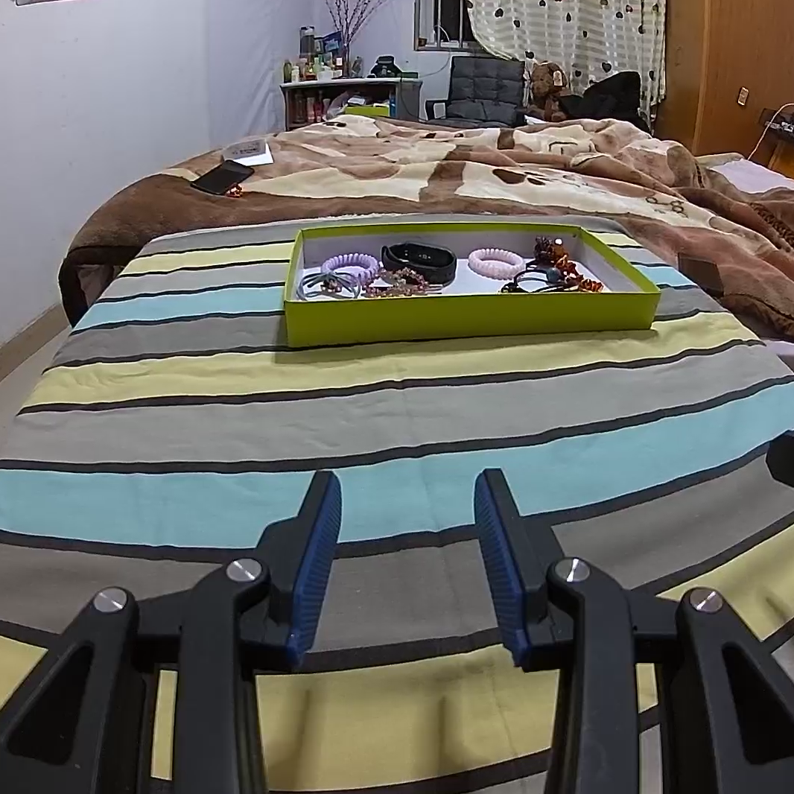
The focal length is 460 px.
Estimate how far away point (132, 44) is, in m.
1.203
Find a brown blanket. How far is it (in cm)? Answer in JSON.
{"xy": [769, 250], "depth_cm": 70.1}
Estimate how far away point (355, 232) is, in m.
0.406
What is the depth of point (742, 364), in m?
0.287
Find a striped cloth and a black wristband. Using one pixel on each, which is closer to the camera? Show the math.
Striped cloth: at (173, 429), depth ~ 22.8 cm
Black wristband: at (434, 264), depth ~ 39.8 cm
Depths: 22.8 < 39.8
Closer: striped cloth
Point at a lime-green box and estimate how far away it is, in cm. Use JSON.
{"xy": [629, 301], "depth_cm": 30.8}
